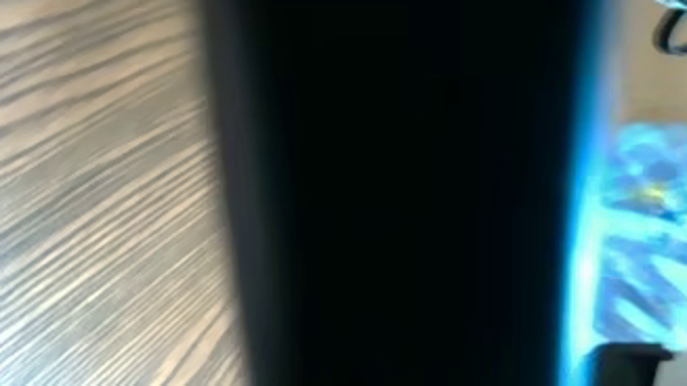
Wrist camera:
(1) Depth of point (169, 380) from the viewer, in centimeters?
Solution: 32.6
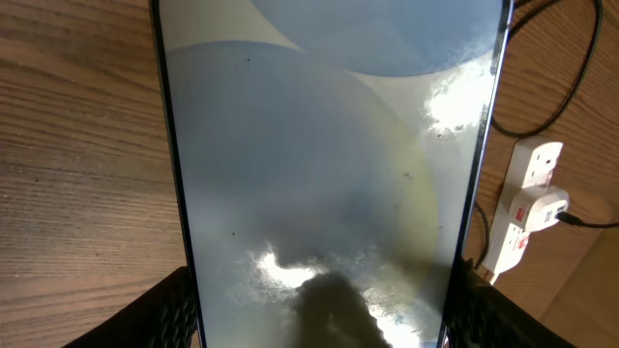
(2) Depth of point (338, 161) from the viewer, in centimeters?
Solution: 7.6
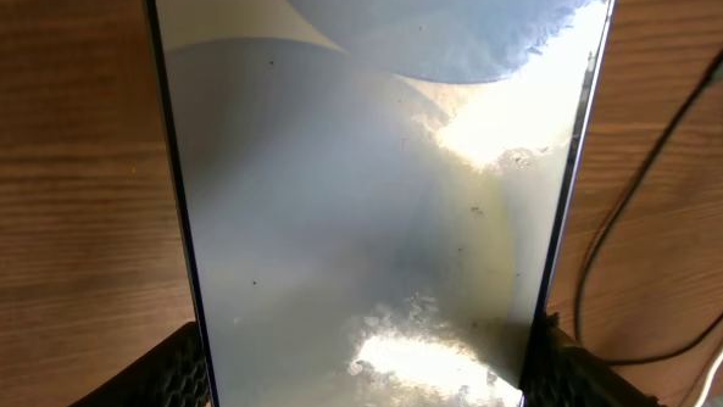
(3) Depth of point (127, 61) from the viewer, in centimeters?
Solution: 17.4
